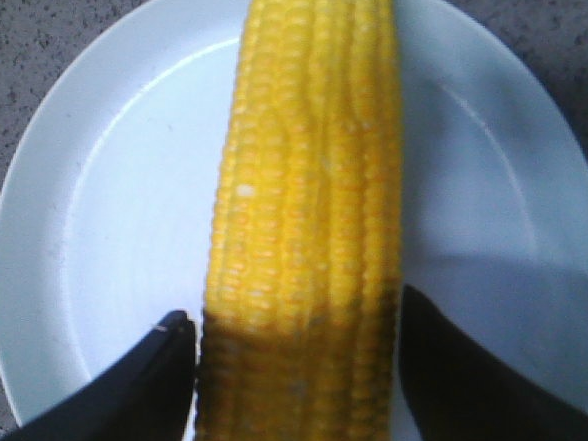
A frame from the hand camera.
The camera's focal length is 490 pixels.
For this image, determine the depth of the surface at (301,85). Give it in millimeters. 112 millimeters
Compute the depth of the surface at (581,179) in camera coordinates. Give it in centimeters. 12.1 centimeters
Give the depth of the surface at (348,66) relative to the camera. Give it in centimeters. 11.4 centimeters
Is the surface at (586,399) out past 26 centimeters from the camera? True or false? false
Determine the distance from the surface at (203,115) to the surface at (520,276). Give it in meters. 0.111 meters
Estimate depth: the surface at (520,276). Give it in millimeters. 136 millimeters
